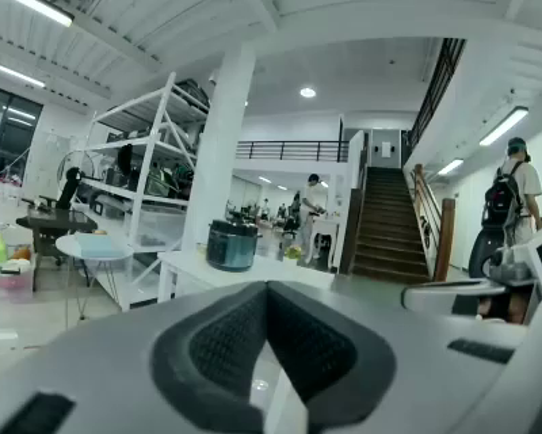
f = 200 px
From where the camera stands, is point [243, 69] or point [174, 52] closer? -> point [243, 69]
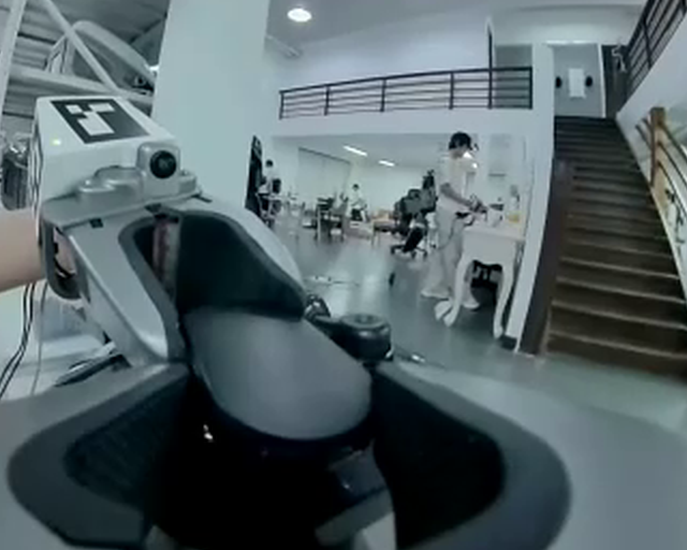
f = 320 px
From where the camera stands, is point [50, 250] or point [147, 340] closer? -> point [147, 340]
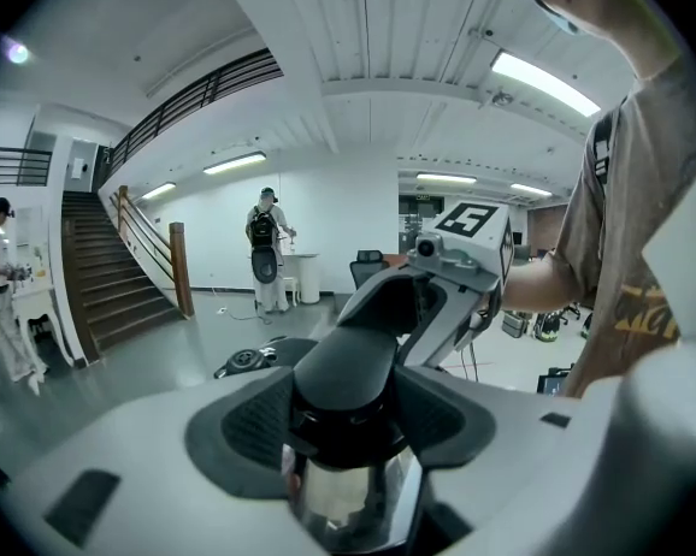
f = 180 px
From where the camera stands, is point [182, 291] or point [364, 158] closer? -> point [182, 291]
